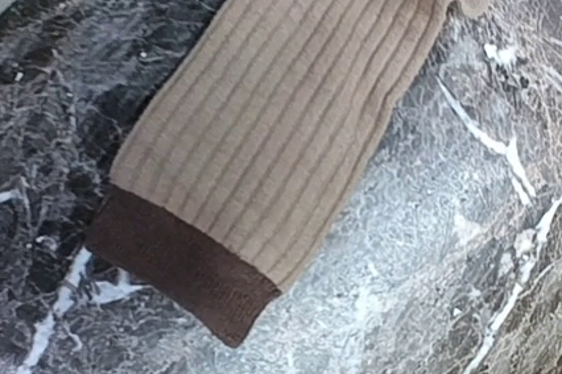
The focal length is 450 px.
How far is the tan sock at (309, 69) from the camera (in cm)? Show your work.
Physical span ≈ 7.6 cm
Edges: (222, 10), (386, 122)
Apparent span = √((386 − 222)² + (122 − 10)²) = 199 px
Distance from the camera = focal length × physical span / apparent span = 450 × 7.6 / 199 = 17.2 cm
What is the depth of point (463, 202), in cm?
18.1
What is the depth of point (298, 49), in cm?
16.7
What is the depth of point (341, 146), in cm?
16.9
